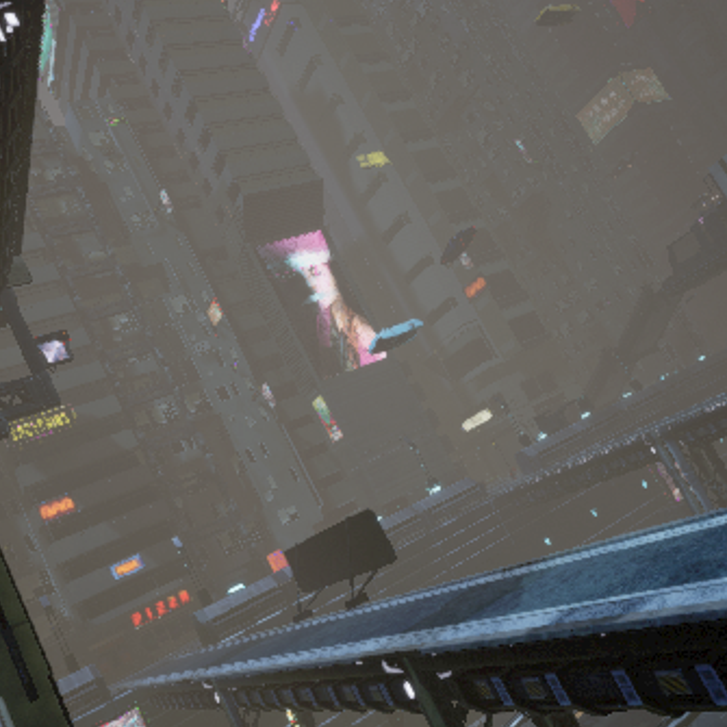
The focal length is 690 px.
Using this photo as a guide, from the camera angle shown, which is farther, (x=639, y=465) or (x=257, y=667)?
(x=639, y=465)

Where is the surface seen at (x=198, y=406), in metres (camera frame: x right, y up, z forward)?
(-14.25, -3.79, 57.92)

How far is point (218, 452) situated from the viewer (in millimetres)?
61234

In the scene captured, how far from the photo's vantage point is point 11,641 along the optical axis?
29.9ft

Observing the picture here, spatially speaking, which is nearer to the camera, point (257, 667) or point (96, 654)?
point (257, 667)

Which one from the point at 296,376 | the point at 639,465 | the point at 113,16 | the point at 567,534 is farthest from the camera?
the point at 113,16

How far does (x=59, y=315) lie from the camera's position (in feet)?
171

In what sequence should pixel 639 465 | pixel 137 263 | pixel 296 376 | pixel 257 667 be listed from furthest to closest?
pixel 296 376 > pixel 137 263 > pixel 639 465 > pixel 257 667

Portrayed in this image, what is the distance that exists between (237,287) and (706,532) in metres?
58.5

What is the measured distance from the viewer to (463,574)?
48269 mm

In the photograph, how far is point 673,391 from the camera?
225 feet

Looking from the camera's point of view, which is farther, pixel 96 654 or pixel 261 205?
pixel 261 205

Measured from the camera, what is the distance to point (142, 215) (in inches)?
2506

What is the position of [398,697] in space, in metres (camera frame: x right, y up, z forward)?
(0.76, -7.57, 15.16)

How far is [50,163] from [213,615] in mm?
43951

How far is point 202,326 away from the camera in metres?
61.7

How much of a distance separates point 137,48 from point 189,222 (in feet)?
62.0

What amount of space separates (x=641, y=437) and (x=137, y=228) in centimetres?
4392

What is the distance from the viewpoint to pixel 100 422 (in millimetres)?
50209

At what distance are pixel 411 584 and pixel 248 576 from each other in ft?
48.0

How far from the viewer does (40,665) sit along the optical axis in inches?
374

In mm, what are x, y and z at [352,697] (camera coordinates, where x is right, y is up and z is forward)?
(-281, -8462, 16777)

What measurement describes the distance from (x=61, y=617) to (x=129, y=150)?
43334 millimetres
